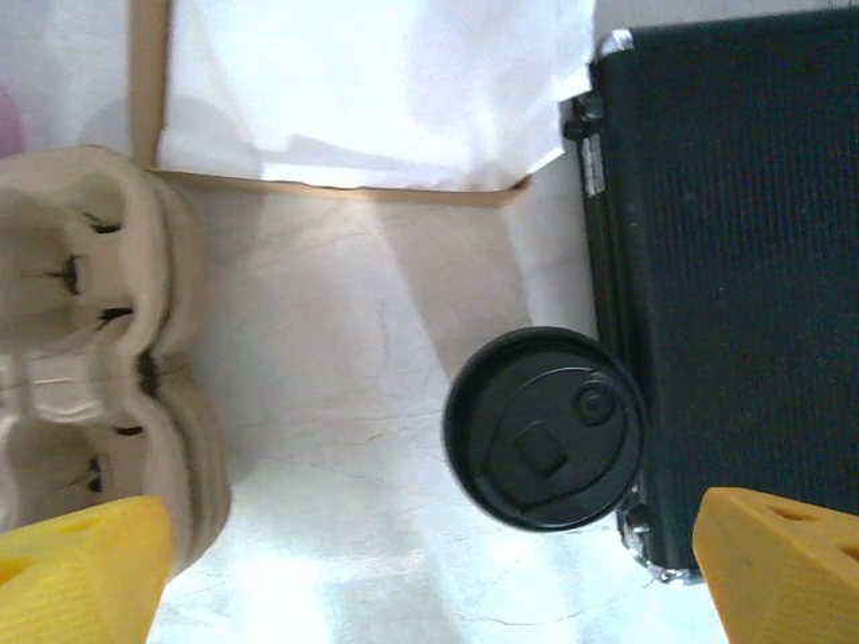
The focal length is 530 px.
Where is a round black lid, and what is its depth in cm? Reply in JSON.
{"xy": [544, 416], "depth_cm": 21.6}
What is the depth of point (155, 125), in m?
0.290
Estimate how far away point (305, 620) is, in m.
0.337
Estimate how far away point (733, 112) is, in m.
0.273
